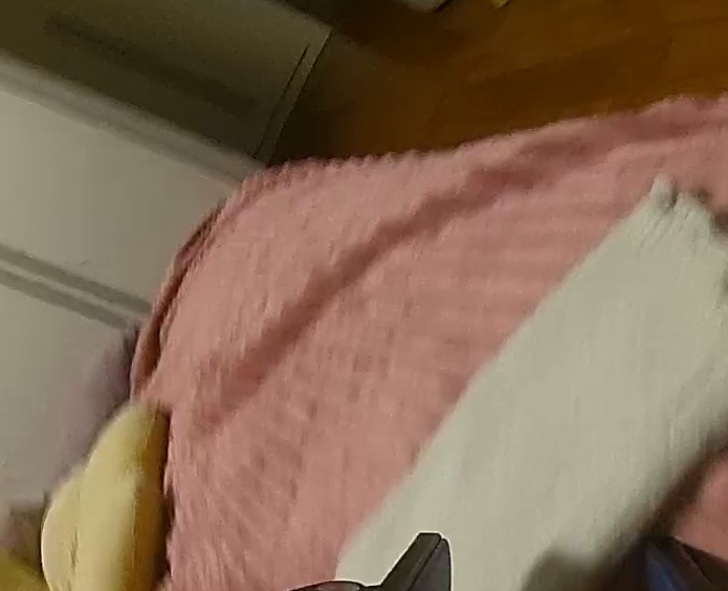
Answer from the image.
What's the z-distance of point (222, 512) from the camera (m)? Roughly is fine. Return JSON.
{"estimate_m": 0.44}
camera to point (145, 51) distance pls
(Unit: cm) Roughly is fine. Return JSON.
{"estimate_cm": 362}
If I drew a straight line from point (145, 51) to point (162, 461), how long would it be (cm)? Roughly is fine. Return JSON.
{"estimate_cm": 337}
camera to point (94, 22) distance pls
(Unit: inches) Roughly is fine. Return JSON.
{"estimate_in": 139}
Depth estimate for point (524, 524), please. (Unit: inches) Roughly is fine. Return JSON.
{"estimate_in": 7}
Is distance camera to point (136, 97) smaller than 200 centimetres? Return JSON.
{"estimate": false}
